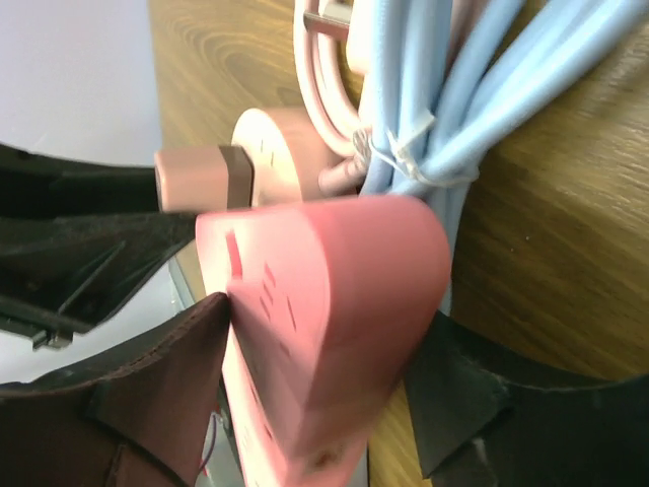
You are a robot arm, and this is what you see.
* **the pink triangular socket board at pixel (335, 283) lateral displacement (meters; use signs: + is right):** 0.007
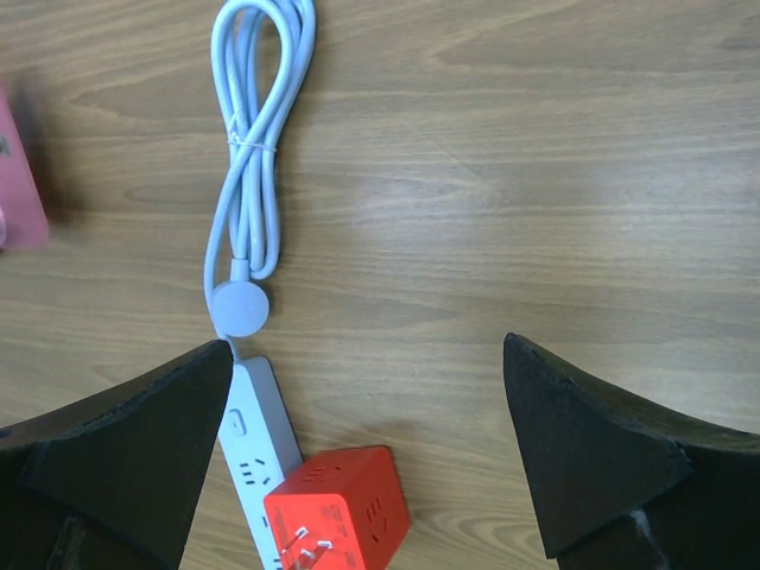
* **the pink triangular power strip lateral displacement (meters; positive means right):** -0.261
